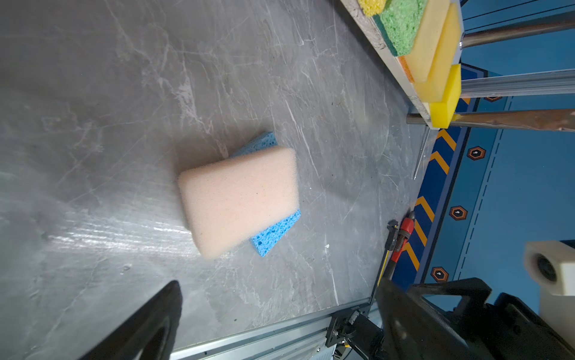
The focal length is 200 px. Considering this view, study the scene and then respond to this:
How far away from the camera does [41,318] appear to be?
0.458ft

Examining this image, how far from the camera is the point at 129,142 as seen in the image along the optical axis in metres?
0.152

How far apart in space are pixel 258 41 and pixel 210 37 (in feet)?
0.165

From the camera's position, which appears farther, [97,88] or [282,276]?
[282,276]

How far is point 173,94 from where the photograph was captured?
0.537ft

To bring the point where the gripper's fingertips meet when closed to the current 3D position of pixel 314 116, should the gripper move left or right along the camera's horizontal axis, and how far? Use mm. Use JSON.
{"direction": "right", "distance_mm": 48}

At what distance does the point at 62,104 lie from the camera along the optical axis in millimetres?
126

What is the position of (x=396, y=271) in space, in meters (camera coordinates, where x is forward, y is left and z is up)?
(0.719, -0.418, -0.318)

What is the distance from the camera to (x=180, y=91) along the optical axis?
0.166 metres

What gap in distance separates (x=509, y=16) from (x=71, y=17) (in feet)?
2.746

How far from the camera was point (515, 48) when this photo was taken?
1.842 ft

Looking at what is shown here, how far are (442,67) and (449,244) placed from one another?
23.27 inches

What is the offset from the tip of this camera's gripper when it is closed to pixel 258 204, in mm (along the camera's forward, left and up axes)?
(98, 20, 26)

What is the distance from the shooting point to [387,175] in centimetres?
48.5

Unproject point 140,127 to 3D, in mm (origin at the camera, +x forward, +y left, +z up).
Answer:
(154, 107, 35)

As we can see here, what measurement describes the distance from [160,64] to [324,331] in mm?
512

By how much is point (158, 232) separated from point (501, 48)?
0.925 metres

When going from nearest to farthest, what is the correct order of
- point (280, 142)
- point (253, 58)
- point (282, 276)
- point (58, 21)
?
point (58, 21), point (253, 58), point (280, 142), point (282, 276)

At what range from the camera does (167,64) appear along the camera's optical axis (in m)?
0.157

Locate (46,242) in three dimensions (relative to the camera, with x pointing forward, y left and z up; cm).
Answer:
(13.4, 15.5, -4.1)

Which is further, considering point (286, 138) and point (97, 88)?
point (286, 138)

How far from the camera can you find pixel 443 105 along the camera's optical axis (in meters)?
0.362

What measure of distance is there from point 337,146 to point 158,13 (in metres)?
0.261

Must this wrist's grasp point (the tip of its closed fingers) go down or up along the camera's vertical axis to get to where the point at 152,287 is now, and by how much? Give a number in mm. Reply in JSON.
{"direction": "down", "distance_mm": 43}

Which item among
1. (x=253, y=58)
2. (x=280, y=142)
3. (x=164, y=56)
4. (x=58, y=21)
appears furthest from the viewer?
(x=280, y=142)

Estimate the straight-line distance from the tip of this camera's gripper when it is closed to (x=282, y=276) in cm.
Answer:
22.4

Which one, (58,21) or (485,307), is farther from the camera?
(485,307)
